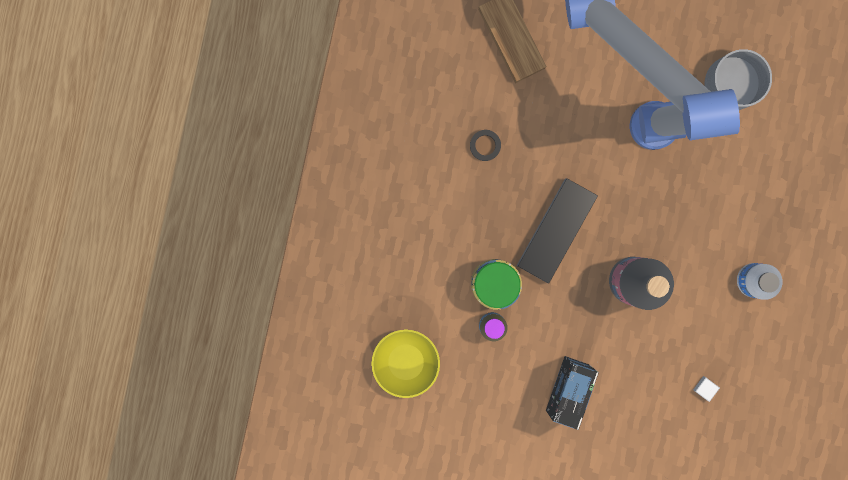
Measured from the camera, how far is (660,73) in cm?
226.7

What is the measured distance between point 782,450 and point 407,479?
593 millimetres

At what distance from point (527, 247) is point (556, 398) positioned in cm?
24.4

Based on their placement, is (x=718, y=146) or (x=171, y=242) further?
(x=171, y=242)

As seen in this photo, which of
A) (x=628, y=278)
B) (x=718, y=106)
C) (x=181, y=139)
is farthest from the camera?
(x=181, y=139)

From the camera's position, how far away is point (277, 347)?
2762mm

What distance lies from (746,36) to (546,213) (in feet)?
1.387

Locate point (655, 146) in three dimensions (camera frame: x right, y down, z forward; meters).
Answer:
(0.360, -0.145, 2.726)

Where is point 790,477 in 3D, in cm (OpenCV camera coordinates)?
(57.8, 37.4, 276.3)

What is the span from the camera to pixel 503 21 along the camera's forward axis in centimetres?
272.0

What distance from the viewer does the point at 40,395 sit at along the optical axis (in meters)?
3.369

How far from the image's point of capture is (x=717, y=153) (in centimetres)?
276.1

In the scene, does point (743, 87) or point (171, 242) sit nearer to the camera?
point (743, 87)

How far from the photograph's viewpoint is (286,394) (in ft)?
9.064

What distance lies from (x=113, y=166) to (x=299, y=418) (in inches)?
33.01

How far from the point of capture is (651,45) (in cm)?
230.0

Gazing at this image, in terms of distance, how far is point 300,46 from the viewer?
132.49 inches
